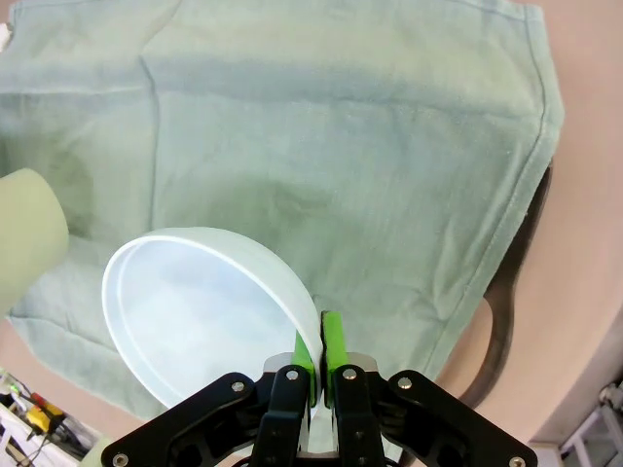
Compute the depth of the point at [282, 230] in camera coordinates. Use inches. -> 7.6 in.
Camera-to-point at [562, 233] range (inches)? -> 6.7 in.
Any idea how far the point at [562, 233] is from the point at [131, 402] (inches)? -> 14.2 in.
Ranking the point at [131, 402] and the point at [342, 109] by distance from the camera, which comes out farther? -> The point at [131, 402].
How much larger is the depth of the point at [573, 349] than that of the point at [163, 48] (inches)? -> 1.8 in.
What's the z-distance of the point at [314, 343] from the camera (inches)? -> 4.9 in.
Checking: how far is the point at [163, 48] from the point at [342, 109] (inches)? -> 3.9 in.
